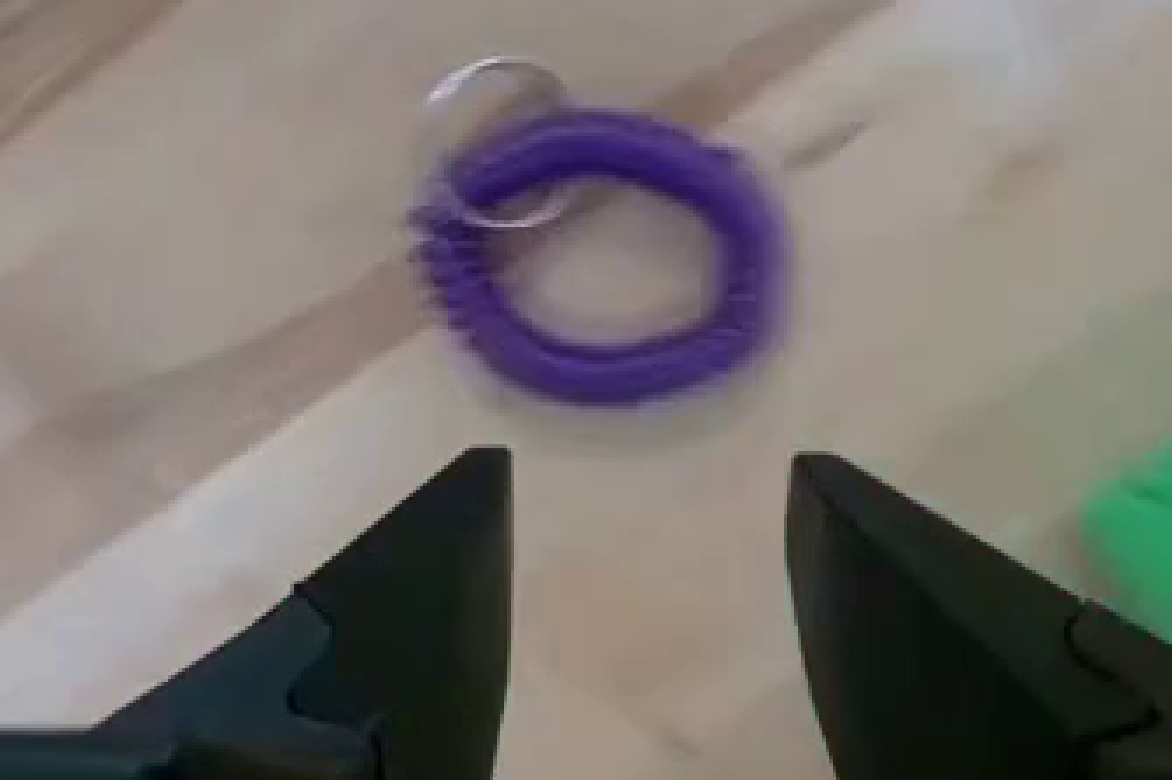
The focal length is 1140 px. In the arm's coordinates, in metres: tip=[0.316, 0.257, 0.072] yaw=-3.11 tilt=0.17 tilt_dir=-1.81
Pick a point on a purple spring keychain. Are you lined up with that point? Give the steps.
Purple spring keychain: pixel (603, 253)
Going straight down, the gripper lands at: (620, 371)
Error right in the picture: about -0.002 m
Error up in the picture: about 0.017 m
Picture right, in the arm's axes = (cos(yaw), sin(yaw)) = (cos(-3.11), sin(-3.11)) = (-1.000, -0.032)
Picture up, in the arm's axes = (-sin(yaw), cos(yaw)) = (0.032, -1.000)
Move = error right * picture right + error up * picture up = -0.002 * (-1.000, -0.032) + 0.017 * (0.032, -1.000) = (0.003, -0.017) m
Goal = tip + move = (0.316, 0.257) + (0.003, -0.017) = (0.319, 0.240) m
Distance to move = sqrt(0.003^2 + (-0.017)^2) = 0.017 m
Lined up (within 0.02 m)? 0.017 < 0.02, so yes
